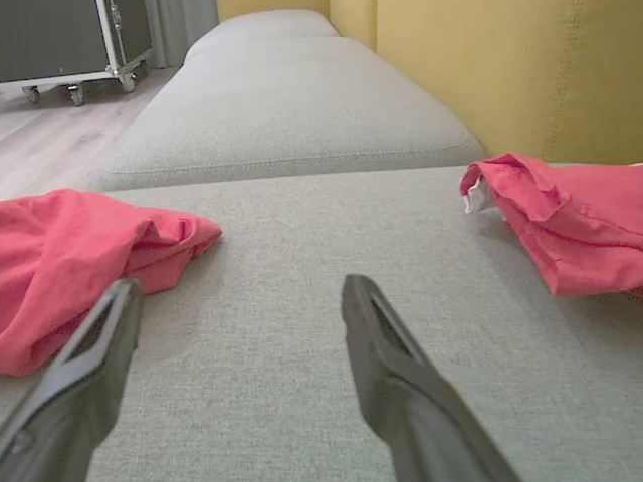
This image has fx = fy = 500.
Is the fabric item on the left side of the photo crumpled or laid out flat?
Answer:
Crumpled
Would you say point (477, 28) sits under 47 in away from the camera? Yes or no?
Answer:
yes
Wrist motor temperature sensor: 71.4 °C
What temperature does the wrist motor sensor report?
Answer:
71.4 °C
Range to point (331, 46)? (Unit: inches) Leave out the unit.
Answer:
51.5
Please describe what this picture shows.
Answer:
The picture shows two open gripper fingers above a grey upholstered seat with pinkish-red cloths at the left and right, a yellow upholstered surface behind, and a wheeled dark case in the background.
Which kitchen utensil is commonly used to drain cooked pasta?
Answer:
A colander
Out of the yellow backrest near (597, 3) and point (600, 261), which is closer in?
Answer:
point (600, 261)
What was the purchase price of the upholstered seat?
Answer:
The photo cannot show its price.
